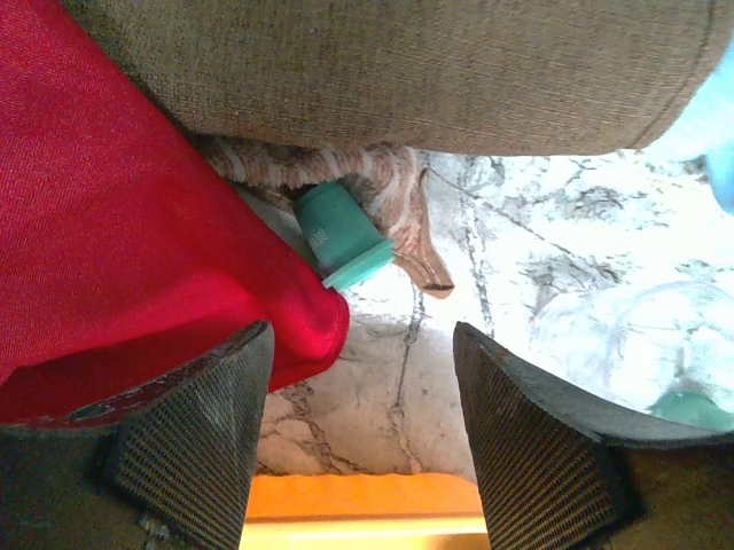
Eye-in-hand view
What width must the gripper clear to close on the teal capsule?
around 0.028 m
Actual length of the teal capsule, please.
around 0.044 m
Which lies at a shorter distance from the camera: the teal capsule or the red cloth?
the red cloth
